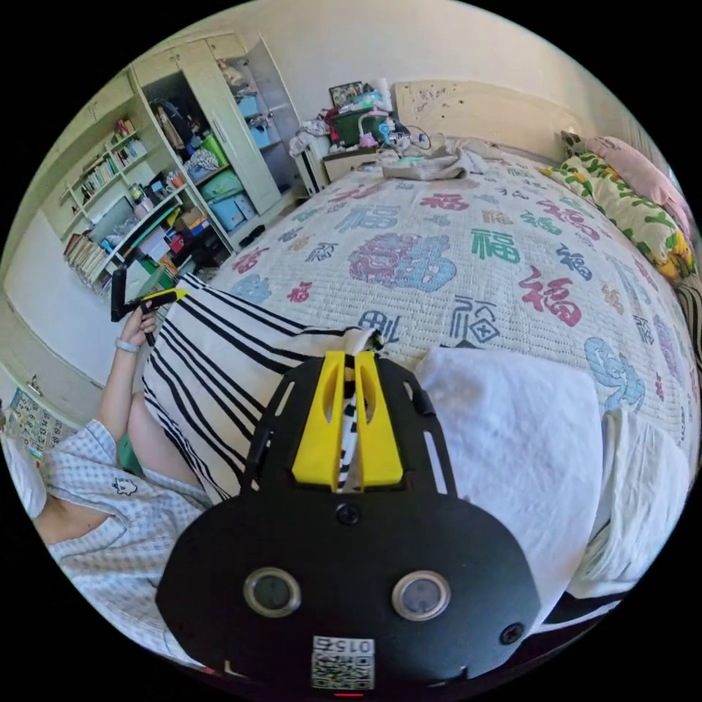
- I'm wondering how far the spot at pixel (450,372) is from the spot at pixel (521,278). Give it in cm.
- It comes to 24.2 cm.
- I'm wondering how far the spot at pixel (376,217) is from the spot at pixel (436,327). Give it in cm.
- It comes to 34.6 cm.
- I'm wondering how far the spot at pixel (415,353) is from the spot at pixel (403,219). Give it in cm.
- It comes to 34.4 cm.
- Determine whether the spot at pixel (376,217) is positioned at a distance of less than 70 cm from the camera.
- yes
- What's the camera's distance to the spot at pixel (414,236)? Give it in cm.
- 34.3 cm from the camera.
